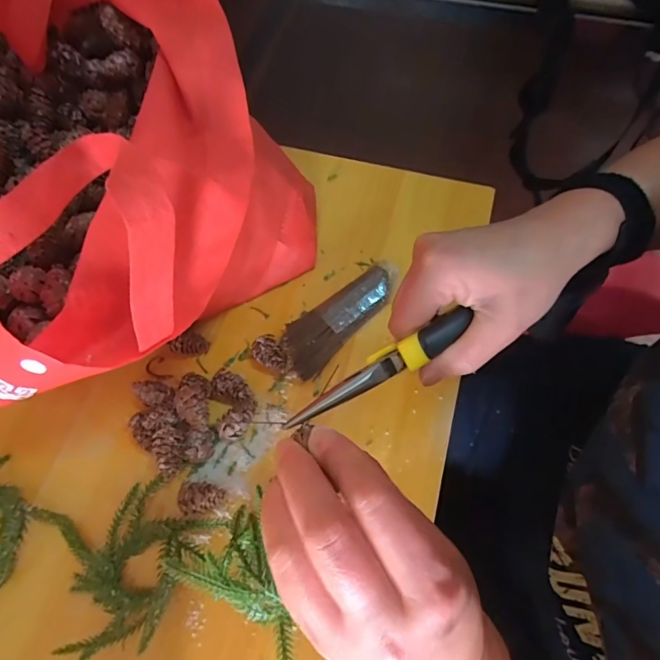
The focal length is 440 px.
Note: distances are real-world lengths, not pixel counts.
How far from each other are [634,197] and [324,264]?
251mm

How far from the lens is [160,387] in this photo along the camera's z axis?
35.9cm

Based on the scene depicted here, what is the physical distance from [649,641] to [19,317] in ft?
1.219

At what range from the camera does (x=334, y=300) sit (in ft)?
1.231

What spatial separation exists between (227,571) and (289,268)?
23.9 cm

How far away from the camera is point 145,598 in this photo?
31.1 cm

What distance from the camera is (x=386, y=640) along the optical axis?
0.142m

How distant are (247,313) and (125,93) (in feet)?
0.729

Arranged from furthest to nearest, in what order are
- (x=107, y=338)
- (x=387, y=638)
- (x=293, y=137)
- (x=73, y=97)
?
1. (x=293, y=137)
2. (x=73, y=97)
3. (x=107, y=338)
4. (x=387, y=638)

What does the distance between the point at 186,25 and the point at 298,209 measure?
155mm

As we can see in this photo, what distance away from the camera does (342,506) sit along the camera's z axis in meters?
0.148

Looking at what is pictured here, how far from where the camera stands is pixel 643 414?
0.669ft

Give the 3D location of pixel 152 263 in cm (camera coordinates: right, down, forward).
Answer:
(-8.8, -3.3, 22.1)

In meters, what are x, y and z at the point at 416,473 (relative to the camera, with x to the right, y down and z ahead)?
(0.067, 0.112, 0.345)

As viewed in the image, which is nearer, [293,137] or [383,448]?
[383,448]

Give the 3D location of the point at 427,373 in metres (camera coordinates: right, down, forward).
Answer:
(0.051, 0.023, 0.228)

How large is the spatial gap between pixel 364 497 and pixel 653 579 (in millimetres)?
131

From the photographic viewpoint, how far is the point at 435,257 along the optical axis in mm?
220

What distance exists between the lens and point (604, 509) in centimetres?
21.4

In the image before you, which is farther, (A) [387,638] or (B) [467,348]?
(B) [467,348]

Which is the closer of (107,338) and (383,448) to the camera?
(107,338)

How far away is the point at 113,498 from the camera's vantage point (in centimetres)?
35.0

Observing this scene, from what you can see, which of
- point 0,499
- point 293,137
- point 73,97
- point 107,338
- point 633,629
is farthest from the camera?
point 293,137
